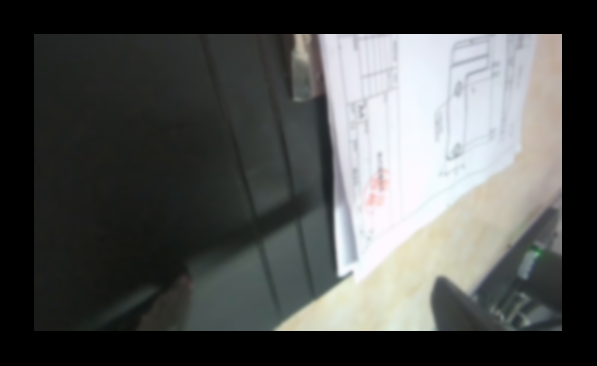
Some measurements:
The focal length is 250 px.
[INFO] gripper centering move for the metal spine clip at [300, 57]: Left 0.2 centimeters, then up 7.5 centimeters.
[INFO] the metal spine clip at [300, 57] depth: 9.7 centimeters.
